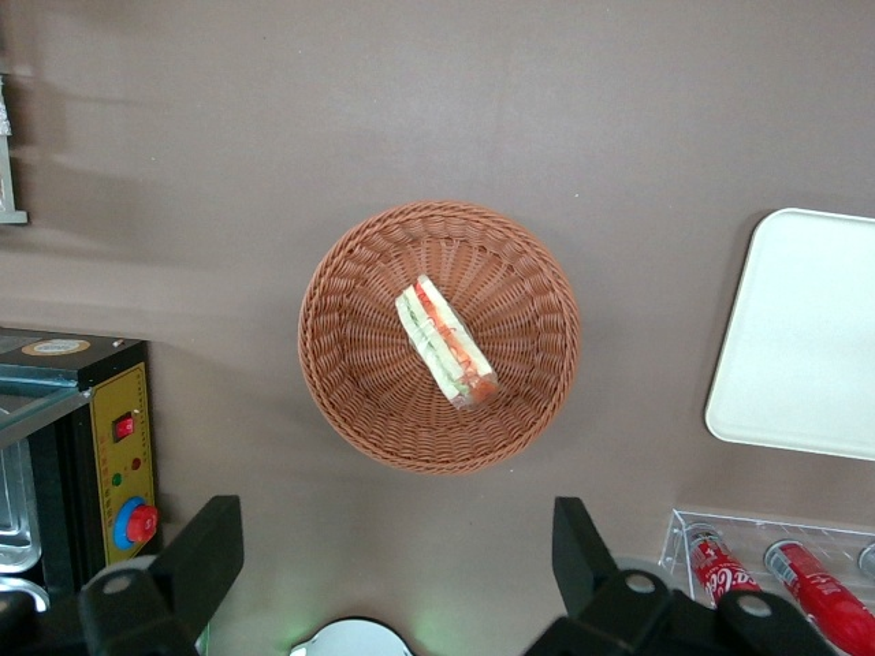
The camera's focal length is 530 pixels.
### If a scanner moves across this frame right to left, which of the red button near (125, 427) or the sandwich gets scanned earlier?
the sandwich

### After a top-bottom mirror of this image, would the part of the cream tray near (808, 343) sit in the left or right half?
right

